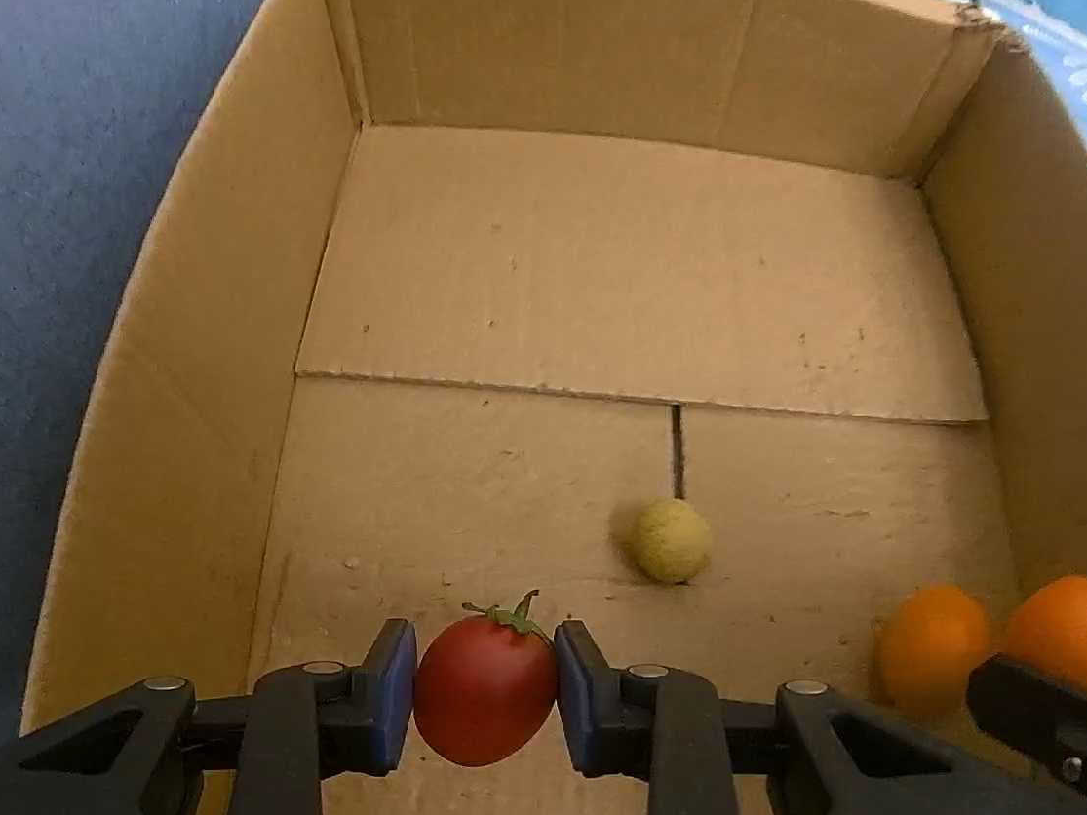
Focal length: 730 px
> Once the picture is given a quarter turn to the right, is the red fruit at (485, 696) positioned higher or lower than the small yellowish fruit at (668, 542)? Format: JSON
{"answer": "higher"}
> If the two were slid sideways, each keeping its distance from the camera, until they overlapped in the picture, which of the red fruit at (485, 696) or the small yellowish fruit at (668, 542) would be on top? Format: JSON
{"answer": "the red fruit"}
> If the robot visits the small yellowish fruit at (668, 542) first and then the red fruit at (485, 696), which way does it travel between them, right or left? Format: JSON
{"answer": "left"}
